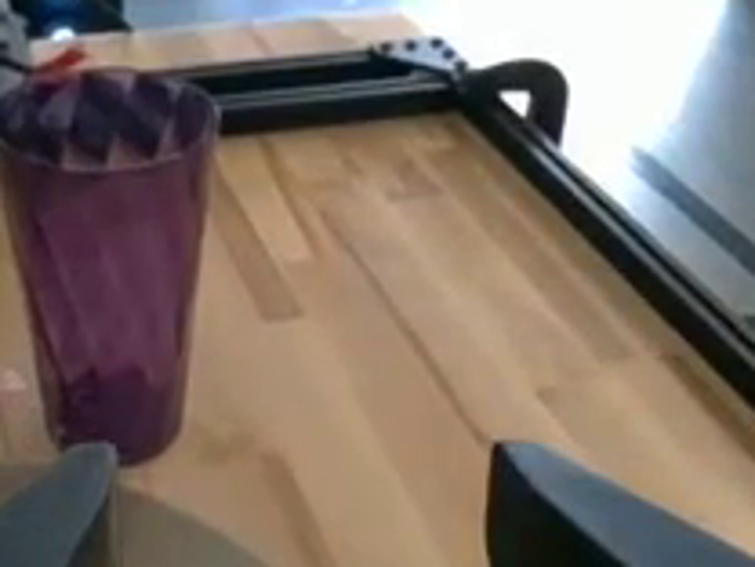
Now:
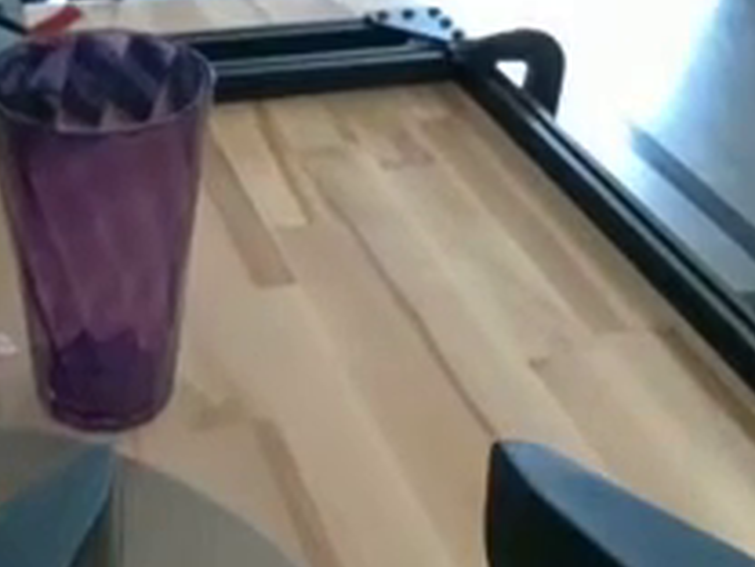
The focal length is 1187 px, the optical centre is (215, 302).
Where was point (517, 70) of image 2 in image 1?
[520, 100]
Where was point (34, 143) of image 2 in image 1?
[41, 181]
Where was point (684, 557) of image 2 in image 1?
on the gripper
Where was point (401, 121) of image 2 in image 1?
[405, 153]
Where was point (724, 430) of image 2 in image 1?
[733, 459]
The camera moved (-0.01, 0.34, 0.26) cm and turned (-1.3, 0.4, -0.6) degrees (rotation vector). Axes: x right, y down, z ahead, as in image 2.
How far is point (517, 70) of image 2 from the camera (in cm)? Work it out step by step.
Same point in image 1: (520, 100)
Lens distortion: small
Without the rotation = (520, 100) rotated by (1.3, -0.4, 0.6) degrees = (515, 76)
Shift in y = 76 − 70 = 6 px, too small to triangulate
Estimated depth ≈ 79.8 cm
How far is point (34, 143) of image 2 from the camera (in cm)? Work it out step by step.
Same point in image 1: (41, 181)
Lens distortion: small
Without the rotation = (41, 181) rotated by (1.3, -0.4, 0.6) degrees = (33, 152)
Shift in y = 152 − 143 = 9 px, too small to triangulate
Estimated depth ≈ 43.1 cm
